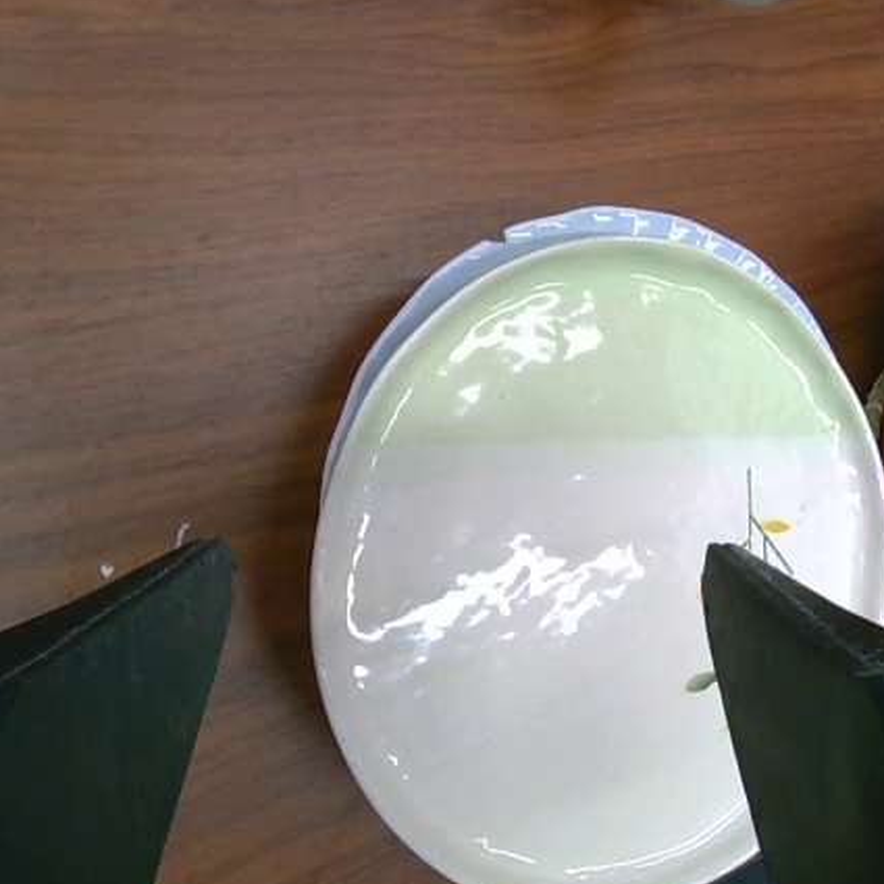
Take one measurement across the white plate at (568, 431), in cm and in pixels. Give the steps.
Real size ≈ 20.4 cm
Edges: (428, 861), (750, 280)
Size in pixels = √((750 - 428)² + (861 - 280)²) = 664 px
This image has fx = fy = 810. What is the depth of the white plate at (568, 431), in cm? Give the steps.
Depth = focal length · real size / size in pixels = 810 · 20.4 / 664 = 24.9 cm
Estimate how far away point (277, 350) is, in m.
0.264
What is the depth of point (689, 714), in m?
0.264
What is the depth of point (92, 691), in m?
0.097
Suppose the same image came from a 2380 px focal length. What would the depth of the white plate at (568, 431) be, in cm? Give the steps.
Depth = focal length · real size / size in pixels = 2380 · 20.4 / 664 = 73.1 cm
